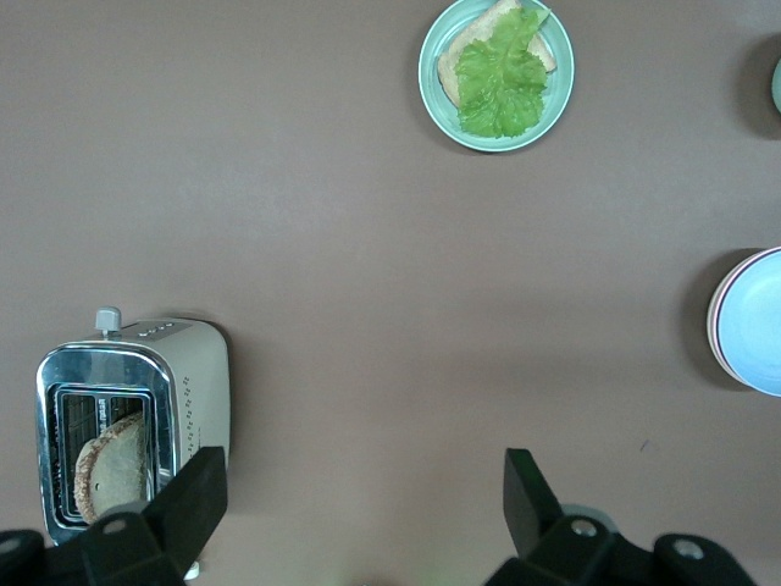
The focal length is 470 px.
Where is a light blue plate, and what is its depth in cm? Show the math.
Pixel: (749, 314)
Edges: (748, 263), (748, 385)
Apparent size = 385 - 263 = 122 px
Actual size ≈ 16.5 cm
Distance from the camera = focal length · actual size / apparent size = 470 · 16.5 / 122 = 63.6 cm
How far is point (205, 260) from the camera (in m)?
0.657
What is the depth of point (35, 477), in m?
0.699
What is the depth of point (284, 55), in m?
0.621
